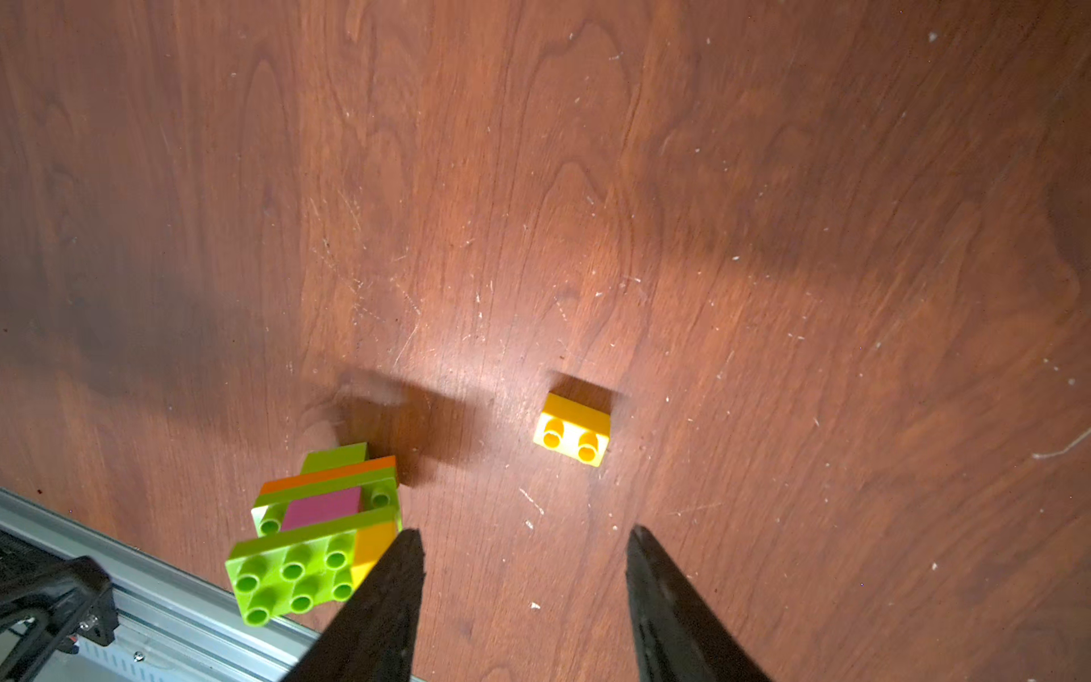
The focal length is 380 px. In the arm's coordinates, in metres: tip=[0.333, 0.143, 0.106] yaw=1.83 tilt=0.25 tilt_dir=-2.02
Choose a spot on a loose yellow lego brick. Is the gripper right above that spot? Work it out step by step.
Loose yellow lego brick: at (572, 437)
Where the gripper would land: (568, 385)
Error right in the picture ≈ 0.004 m
Error up in the picture ≈ -0.015 m
Picture right, in the arm's axes = (cos(yaw), sin(yaw)) = (cos(1.83), sin(1.83)) = (-0.256, 0.967)
Picture up, in the arm's axes = (-sin(yaw), cos(yaw)) = (-0.967, -0.256)
Move = error right · picture right + error up · picture up = 0.004 · (-0.256, 0.967) + (-0.015) · (-0.967, -0.256) = (0.013, 0.008) m
Target = tip + move = (0.333, 0.143) + (0.013, 0.008) = (0.346, 0.151) m
Length of the move = √(0.013² + 0.008²) = 0.015 m
Lined up (within 0.02 m)? 0.015 < 0.02, so yes
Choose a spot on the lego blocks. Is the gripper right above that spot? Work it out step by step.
Lego blocks: at (312, 531)
Where the gripper would land: (568, 385)
Error right in the picture ≈ -0.103 m
Error up in the picture ≈ -0.049 m
Picture right, in the arm's axes = (cos(yaw), sin(yaw)) = (cos(1.83), sin(1.83)) = (-0.256, 0.967)
Picture up, in the arm's axes = (-sin(yaw), cos(yaw)) = (-0.967, -0.256)
Move = error right · picture right + error up · picture up = -0.103 · (-0.256, 0.967) + (-0.049) · (-0.967, -0.256) = (0.074, -0.087) m
Target = tip + move = (0.333, 0.143) + (0.074, -0.087) = (0.407, 0.056) m
Length of the move = √(0.074² + (-0.087)²) = 0.114 m
Lined up (within 0.02 m)? 0.114 ≥ 0.02, so no
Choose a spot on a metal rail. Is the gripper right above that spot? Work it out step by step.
Metal rail: at (177, 619)
Where the gripper would land: (568, 385)
Error right in the picture ≈ -0.331 m
Error up in the picture ≈ -0.246 m
Picture right, in the arm's axes = (cos(yaw), sin(yaw)) = (cos(1.83), sin(1.83)) = (-0.256, 0.967)
Picture up, in the arm's axes = (-sin(yaw), cos(yaw)) = (-0.967, -0.256)
Move = error right · picture right + error up · picture up = -0.331 · (-0.256, 0.967) + (-0.246) · (-0.967, -0.256) = (0.323, -0.257) m
Target = tip + move = (0.333, 0.143) + (0.323, -0.257) = (0.656, -0.114) m
Length of the move = √(0.323² + (-0.257)²) = 0.413 m
Lined up (within 0.02 m)? 0.413 ≥ 0.02, so no
